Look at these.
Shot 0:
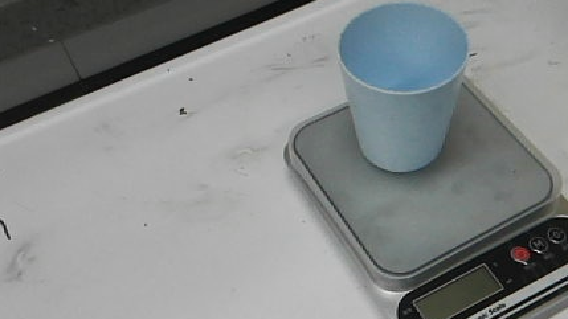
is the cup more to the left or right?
right
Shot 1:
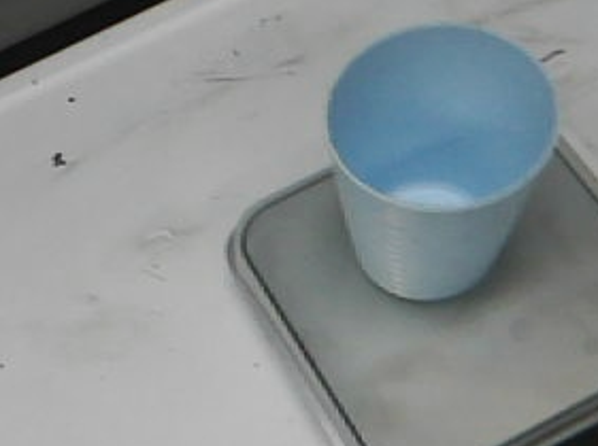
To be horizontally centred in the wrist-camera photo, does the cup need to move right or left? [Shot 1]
left
